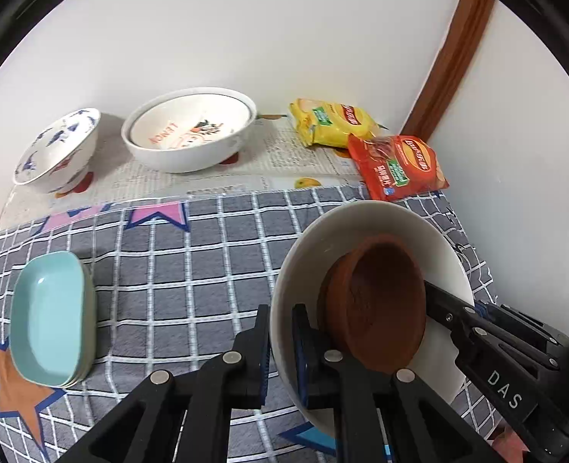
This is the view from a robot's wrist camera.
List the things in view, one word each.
bowls, packets, tablecloth, gripper
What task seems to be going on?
The gripper seems to be handling a white bowl with a brown bowl inside it.
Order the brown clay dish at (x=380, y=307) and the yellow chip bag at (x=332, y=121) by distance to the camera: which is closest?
brown clay dish
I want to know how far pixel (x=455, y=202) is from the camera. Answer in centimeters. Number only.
47.5
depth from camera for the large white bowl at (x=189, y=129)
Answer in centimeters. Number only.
34.8
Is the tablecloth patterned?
Yes, it is patterned.
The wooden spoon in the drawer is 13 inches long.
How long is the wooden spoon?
The wooden spoon is 13 inches long.
